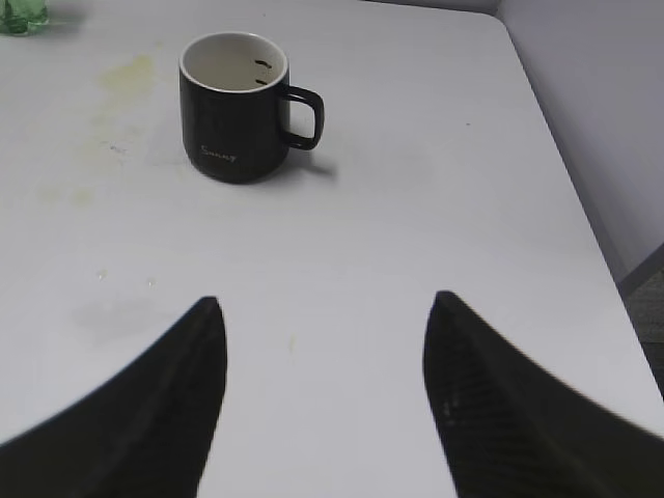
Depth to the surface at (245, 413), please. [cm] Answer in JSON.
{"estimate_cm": 30.5}
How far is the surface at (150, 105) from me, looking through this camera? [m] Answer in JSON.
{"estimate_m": 0.460}
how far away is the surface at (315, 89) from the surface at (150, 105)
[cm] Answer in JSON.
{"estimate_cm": 15.6}
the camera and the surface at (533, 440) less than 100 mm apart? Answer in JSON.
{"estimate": true}
